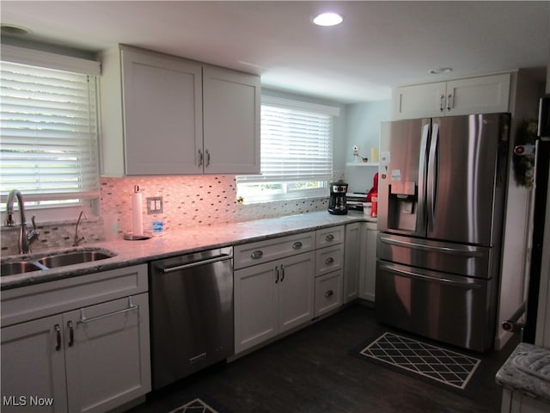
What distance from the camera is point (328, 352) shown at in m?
2.87

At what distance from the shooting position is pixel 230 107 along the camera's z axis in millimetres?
2875

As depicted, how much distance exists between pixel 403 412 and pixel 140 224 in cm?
208

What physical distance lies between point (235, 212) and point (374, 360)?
169 centimetres

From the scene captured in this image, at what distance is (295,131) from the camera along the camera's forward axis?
13.0 feet

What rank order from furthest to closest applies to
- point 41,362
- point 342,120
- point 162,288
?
point 342,120 > point 162,288 > point 41,362

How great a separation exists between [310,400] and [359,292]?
5.57 feet

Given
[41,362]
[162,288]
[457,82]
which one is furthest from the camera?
[457,82]

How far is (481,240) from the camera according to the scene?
110 inches

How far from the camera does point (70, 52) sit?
2387 millimetres

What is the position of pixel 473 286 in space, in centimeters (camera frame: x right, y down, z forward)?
(154, 62, 284)

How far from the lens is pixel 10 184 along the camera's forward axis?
2.20 meters

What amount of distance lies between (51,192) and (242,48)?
5.03ft

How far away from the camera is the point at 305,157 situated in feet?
13.5

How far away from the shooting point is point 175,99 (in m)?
2.54

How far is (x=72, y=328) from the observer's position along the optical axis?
186 centimetres

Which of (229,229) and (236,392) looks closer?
(236,392)

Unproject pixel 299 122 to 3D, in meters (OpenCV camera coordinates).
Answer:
(0.27, -0.91, 4.00)

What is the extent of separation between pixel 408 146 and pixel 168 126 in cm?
195

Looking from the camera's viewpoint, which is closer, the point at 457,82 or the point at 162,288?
the point at 162,288

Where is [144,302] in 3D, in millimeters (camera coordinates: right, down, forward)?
(-756, 556, 2129)

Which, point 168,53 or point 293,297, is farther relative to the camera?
point 293,297

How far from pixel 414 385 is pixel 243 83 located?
254 centimetres
